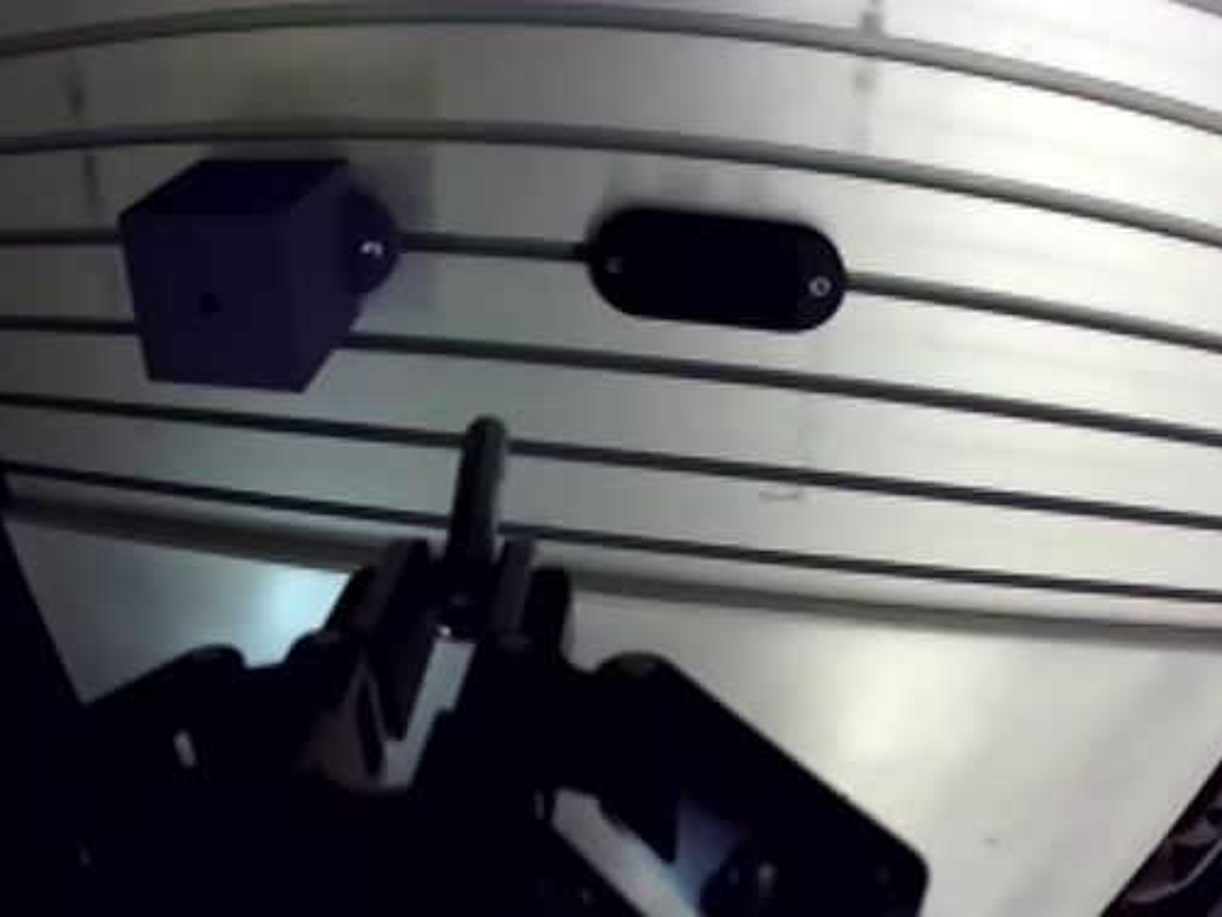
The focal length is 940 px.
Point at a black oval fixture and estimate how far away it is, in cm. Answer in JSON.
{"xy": [706, 269], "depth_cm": 36.3}
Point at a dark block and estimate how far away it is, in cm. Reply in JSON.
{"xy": [257, 240], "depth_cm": 31.2}
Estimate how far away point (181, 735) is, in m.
0.122
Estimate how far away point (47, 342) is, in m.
0.427
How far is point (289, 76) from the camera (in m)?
0.342
